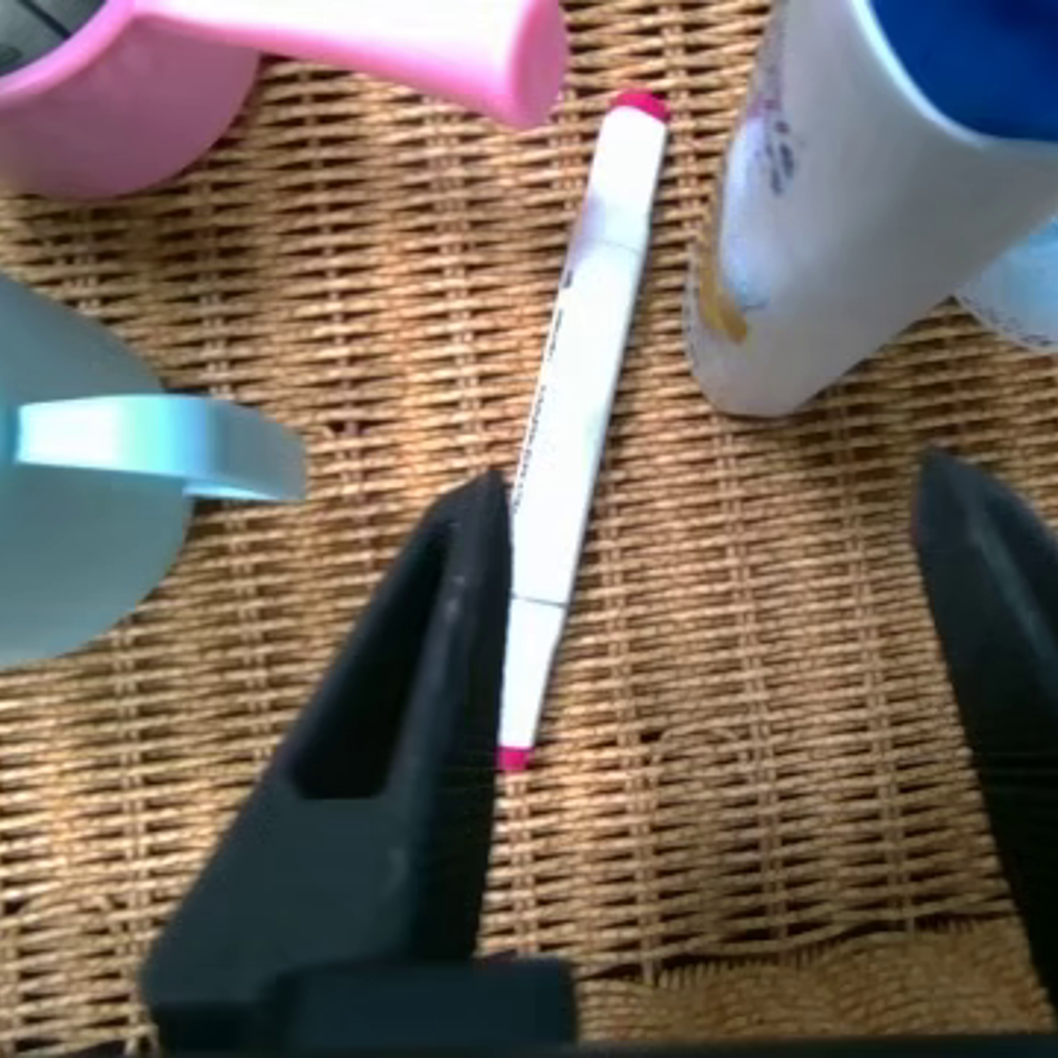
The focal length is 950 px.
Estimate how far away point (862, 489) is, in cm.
22.8
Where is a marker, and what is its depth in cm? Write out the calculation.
Location: (568, 412)
Edge pixels: (530, 420), (607, 437)
Size in the image = sqrt((607 - 530)^2 + (437 - 420)^2) = 79 px
Physical size: about 1.8 cm
Depth = focal length * physical size / size in the image = 950 * 1.8 / 79 = 21.6 cm
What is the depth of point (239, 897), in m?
0.068
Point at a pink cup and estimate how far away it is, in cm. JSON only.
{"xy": [124, 72], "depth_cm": 17.5}
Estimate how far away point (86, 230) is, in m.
0.218
